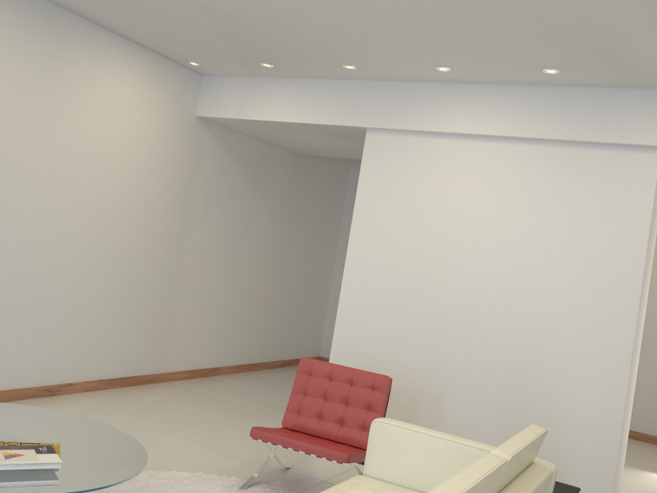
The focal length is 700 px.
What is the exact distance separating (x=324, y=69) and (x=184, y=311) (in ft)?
9.85

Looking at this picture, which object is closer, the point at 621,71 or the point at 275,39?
the point at 621,71

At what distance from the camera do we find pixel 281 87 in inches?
265

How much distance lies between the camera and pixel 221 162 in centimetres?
766

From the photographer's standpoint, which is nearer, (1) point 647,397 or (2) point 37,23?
(2) point 37,23

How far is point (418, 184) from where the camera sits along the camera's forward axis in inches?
239

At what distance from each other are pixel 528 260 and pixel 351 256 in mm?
1586

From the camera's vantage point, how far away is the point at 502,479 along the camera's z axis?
2.71m

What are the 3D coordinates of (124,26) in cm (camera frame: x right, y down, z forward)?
(-172, -186, 591)

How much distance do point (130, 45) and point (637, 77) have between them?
169 inches

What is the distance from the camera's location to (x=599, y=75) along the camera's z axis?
5.04 metres

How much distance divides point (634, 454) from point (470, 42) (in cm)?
498

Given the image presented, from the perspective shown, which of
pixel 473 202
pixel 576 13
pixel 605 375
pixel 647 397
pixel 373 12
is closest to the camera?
pixel 576 13

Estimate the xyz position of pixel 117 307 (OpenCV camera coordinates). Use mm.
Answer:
(-1969, 566, 6640)

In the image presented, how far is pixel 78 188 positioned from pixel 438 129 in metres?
3.12

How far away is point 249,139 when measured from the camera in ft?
26.4

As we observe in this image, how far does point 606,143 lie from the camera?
209 inches

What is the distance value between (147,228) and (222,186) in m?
1.17

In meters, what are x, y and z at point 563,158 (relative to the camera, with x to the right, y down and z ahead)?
(1.88, -0.71, 5.49)

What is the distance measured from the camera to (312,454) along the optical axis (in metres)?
4.34

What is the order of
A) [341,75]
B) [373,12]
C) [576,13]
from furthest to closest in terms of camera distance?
[341,75] > [373,12] > [576,13]

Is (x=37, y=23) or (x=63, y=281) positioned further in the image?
(x=63, y=281)

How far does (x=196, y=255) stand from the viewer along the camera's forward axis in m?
7.53
